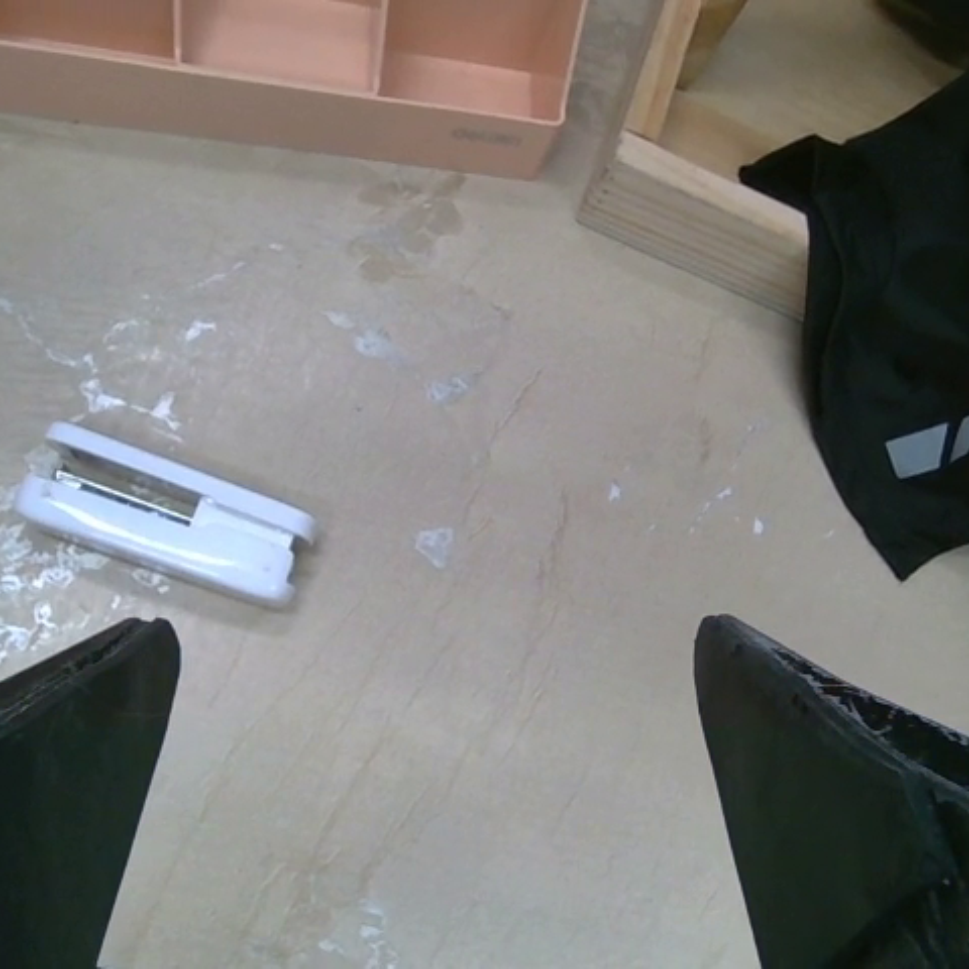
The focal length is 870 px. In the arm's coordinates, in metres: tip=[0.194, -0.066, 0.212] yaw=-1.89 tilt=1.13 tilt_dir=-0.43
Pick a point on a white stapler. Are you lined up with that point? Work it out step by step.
White stapler: at (122, 499)
Where the gripper would land if lowered straight down: (335, 698)
Gap right in the picture ≈ -0.082 m
Gap up in the picture ≈ 0.068 m
Picture right, in the arm's axes = (cos(yaw), sin(yaw)) = (cos(-1.89), sin(-1.89)) = (-0.314, -0.949)
Picture up, in the arm's axes = (-sin(yaw), cos(yaw)) = (0.949, -0.314)
Move = gap right · picture right + gap up · picture up = -0.082 · (-0.314, -0.949) + 0.068 · (0.949, -0.314) = (0.090, 0.056) m
Target = tip + move = (0.194, -0.066) + (0.090, 0.056) = (0.284, -0.010) m
Length of the move = √(0.090² + 0.056²) = 0.106 m
Lined up (within 0.02 m)? 0.106 ≥ 0.02, so no
